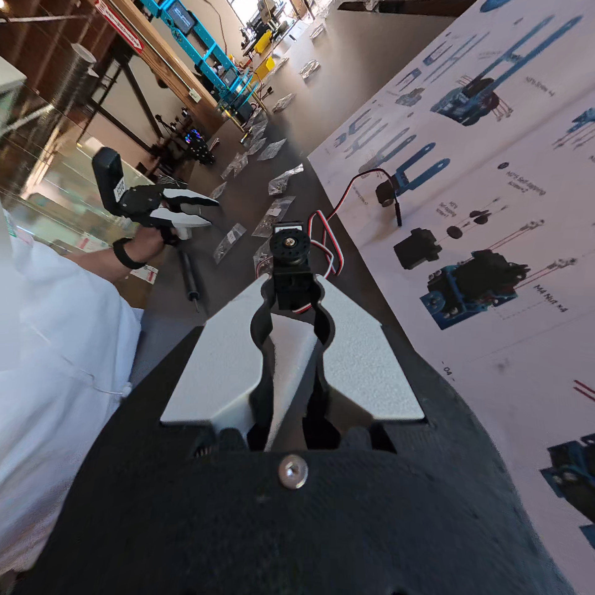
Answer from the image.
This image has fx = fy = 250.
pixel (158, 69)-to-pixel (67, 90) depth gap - 1.599 m.
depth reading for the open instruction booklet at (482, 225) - 0.139 m.
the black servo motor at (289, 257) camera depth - 0.124 m.
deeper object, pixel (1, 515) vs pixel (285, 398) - Pixel (1, 515).
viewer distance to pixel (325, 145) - 0.312 m.
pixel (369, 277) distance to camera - 0.174 m.
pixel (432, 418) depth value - 0.064 m.
